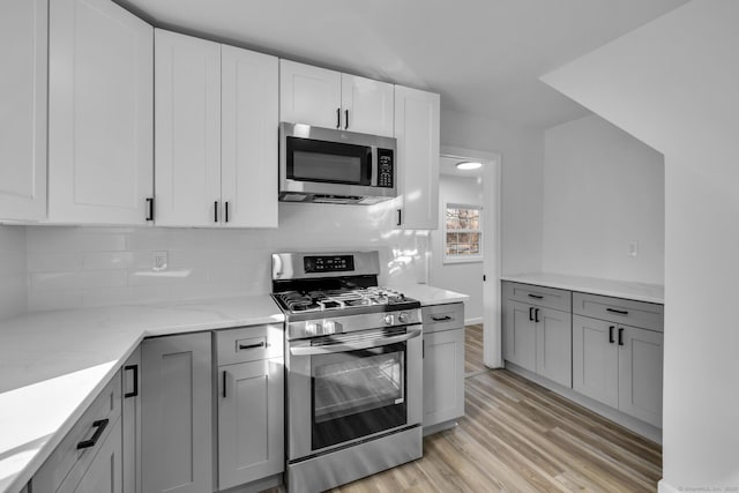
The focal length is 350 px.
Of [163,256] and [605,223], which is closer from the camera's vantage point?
[163,256]

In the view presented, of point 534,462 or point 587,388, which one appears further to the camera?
point 587,388

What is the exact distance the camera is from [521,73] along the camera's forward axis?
239 cm

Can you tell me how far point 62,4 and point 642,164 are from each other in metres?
3.73

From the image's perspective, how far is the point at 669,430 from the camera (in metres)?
1.73

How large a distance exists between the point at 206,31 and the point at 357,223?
1.46 meters

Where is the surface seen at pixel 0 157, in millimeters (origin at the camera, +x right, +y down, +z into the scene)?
(-1163, -280, 1094)

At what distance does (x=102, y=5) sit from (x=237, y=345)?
5.44 ft

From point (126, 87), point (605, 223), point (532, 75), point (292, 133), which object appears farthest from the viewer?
point (605, 223)

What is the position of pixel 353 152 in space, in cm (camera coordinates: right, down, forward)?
(-10, -59, 219)

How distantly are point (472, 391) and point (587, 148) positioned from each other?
7.97ft

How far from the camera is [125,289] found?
6.48 ft

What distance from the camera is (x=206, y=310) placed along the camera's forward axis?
1.87 metres

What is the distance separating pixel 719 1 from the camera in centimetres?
152

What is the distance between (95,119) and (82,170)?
0.24 meters

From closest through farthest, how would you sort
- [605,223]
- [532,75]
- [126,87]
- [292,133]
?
[126,87]
[292,133]
[532,75]
[605,223]

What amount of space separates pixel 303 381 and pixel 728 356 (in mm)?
1928

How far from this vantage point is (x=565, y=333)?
282cm

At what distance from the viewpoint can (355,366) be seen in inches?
74.2

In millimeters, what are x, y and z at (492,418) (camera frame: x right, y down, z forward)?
(906, 1268, 2557)

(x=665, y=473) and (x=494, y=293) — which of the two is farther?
(x=494, y=293)

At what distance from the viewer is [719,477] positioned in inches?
60.8

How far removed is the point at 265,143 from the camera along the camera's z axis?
2.02 m
